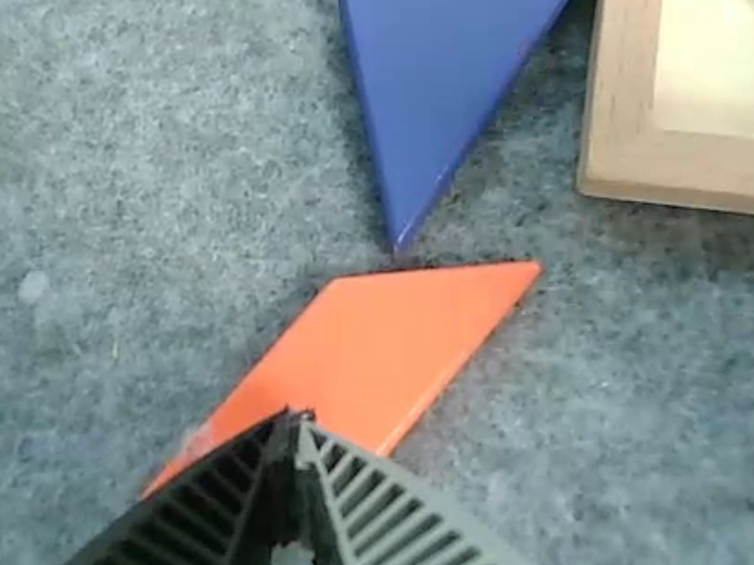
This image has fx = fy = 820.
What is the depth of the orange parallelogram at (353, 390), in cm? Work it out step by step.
Actual span ≈ 2.5 cm
Opposite edges: (286, 330), (403, 435)
Span in the image = √((403 − 286)² + (435 − 330)²) = 157 px
Distance = focal length × actual span ÷ span in the image = 820 × 2.5 ÷ 157 = 13.1 cm
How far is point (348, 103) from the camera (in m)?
0.149
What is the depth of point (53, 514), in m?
0.142
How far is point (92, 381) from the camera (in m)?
0.145
